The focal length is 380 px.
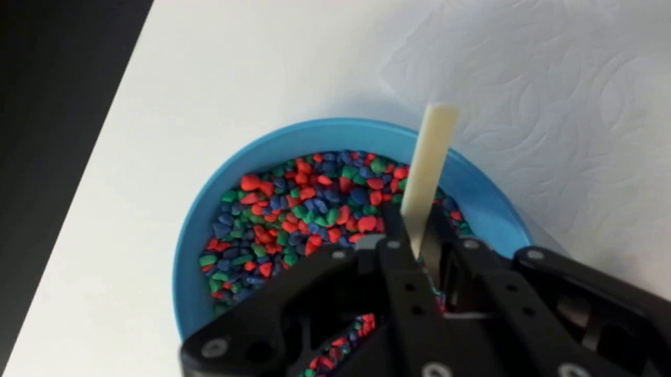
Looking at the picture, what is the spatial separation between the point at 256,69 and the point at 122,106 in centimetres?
10.4

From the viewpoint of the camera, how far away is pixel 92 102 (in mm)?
570

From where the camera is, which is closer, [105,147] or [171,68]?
[171,68]

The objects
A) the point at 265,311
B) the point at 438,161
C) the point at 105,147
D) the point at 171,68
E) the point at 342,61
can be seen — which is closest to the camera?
the point at 265,311

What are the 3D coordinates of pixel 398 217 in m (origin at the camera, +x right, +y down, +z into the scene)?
(0.024, 0.011, 0.153)

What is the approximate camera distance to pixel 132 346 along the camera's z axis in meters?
0.291

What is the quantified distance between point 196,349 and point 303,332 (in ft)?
0.097

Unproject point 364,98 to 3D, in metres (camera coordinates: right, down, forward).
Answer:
(0.016, -0.054, 0.227)

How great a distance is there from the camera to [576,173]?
8.08 inches

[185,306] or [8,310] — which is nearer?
[185,306]

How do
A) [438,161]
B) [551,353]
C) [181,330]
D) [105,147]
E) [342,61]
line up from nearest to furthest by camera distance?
[551,353] → [438,161] → [181,330] → [342,61] → [105,147]

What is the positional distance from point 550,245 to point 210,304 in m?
0.190

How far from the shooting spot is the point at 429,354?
0.073m

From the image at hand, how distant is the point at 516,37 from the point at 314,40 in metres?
0.112

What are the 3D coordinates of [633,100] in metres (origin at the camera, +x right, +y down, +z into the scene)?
(0.149, -0.045, 0.195)

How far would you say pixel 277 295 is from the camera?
0.101 m

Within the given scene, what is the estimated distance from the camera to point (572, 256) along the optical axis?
21.1 centimetres

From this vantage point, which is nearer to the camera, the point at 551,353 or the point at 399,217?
the point at 551,353

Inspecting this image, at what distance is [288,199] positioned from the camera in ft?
0.639

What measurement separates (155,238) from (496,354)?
252mm

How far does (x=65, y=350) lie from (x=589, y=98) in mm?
404

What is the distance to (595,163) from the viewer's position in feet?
0.665

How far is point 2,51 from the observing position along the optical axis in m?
0.590
